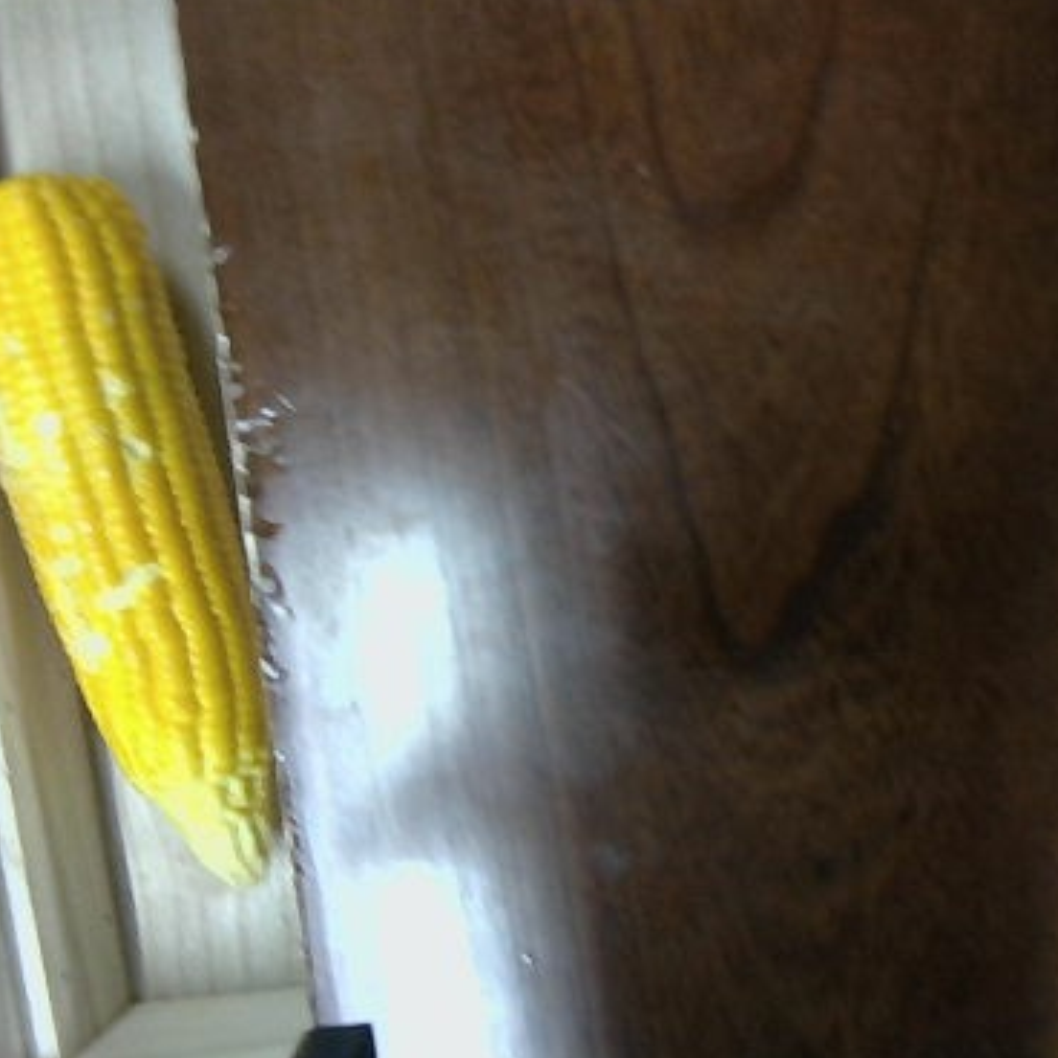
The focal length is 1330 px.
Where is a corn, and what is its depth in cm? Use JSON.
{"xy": [47, 283], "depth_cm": 30.2}
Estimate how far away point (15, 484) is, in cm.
30.9
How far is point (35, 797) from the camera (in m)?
0.34
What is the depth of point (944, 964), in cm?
27.5
